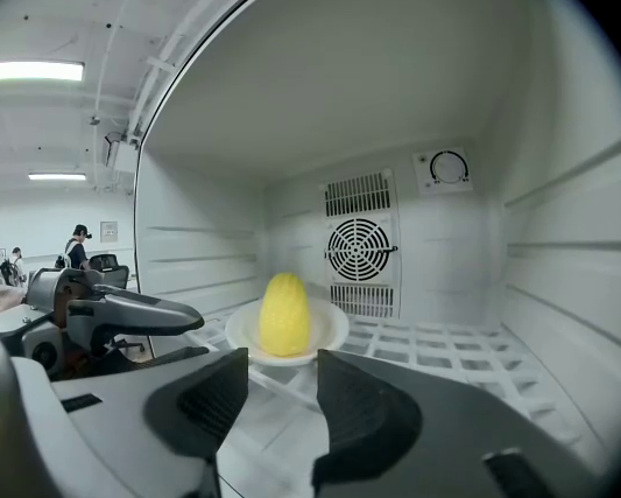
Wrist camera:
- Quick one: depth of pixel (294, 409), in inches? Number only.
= 8.5
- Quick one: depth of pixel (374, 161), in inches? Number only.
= 8.7
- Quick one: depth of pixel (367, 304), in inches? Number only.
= 9.1
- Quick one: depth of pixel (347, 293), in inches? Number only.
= 9.6
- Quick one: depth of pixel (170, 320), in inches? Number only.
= 3.6
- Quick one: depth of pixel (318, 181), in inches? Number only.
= 10.3
